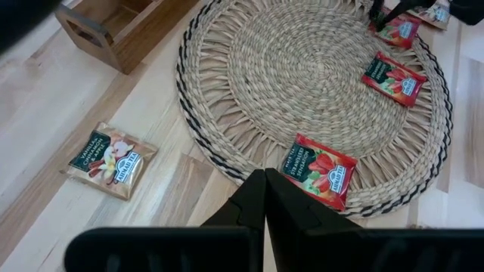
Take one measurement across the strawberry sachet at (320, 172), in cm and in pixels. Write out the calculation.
True size ≈ 7.3 cm
Endpoints: (287, 157), (348, 185)
Size in pixels = √((348 - 287)² + (185 - 157)²) = 67 px
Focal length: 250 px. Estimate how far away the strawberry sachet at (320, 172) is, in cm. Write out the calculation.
Depth = focal length × true size / size in pixels = 250 × 7.3 / 67 = 27.2 cm
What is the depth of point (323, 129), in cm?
29.8
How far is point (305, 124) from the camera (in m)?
0.298
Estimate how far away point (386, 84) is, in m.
0.329
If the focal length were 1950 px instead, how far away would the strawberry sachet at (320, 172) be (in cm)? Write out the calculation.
Depth = focal length × true size / size in pixels = 1950 × 7.3 / 67 = 212.5 cm
